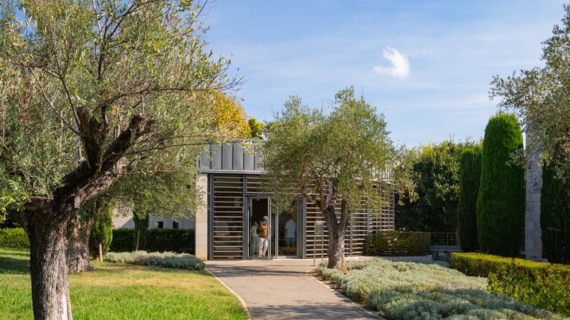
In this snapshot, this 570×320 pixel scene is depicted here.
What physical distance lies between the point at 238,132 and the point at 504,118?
51.3ft

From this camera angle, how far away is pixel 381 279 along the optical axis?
1350 cm

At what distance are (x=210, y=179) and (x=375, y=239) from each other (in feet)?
28.6

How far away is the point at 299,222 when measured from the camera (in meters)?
23.7

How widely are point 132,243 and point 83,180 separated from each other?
20.7 meters

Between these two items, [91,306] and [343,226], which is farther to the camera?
[343,226]

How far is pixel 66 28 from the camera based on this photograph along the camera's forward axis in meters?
6.15

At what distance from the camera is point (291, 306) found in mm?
11449

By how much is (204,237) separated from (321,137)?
786 centimetres

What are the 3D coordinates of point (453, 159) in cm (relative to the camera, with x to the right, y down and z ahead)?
(1021, -4, 3380)

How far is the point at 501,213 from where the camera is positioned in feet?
67.6

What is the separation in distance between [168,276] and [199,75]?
9677 mm

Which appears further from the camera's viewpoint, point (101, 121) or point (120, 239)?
point (120, 239)

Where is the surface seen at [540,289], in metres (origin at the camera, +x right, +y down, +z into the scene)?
(5.03, 2.55, 10.82)

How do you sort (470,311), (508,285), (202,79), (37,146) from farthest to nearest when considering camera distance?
(508,285) → (470,311) → (202,79) → (37,146)

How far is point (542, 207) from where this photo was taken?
1826cm

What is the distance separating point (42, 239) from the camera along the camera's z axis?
6088 mm

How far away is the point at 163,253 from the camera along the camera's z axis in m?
21.4

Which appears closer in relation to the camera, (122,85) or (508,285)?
(122,85)

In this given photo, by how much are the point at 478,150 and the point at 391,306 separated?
19.6m

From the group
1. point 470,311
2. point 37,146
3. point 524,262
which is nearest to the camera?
point 37,146

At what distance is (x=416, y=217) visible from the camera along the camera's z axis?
114 ft

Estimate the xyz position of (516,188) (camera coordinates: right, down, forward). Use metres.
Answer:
(8.65, 1.07, 20.78)
